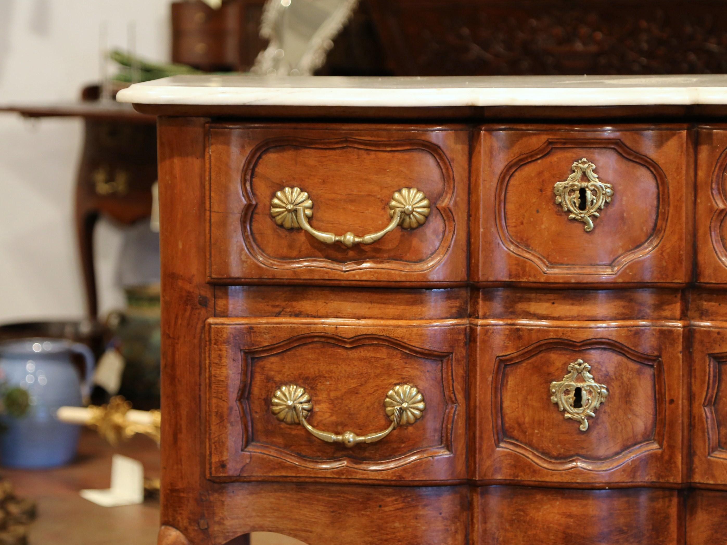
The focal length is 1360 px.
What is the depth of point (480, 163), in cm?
135.5
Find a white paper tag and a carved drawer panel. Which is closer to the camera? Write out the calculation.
White paper tag: pixel (120, 485), depth ~ 232.4 cm
Carved drawer panel: pixel (335, 400), depth ~ 140.0 cm
Depths: 140.0 < 232.4
Closer to the camera: carved drawer panel
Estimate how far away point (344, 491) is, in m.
1.415
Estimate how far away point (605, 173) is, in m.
1.354
